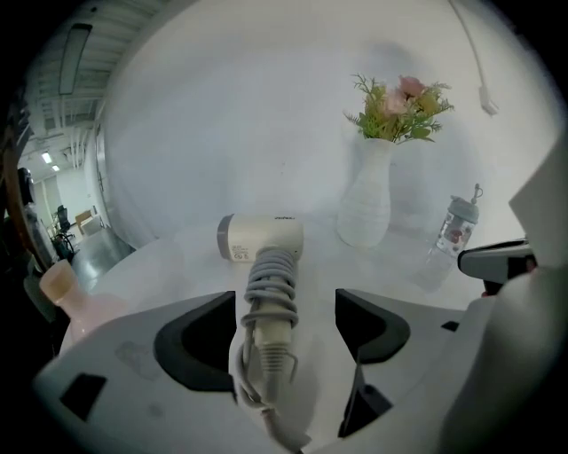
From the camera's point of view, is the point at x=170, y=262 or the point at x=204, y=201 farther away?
point at x=204, y=201
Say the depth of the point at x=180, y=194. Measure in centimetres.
52.7
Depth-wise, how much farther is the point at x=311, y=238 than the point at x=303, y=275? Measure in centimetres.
8.5
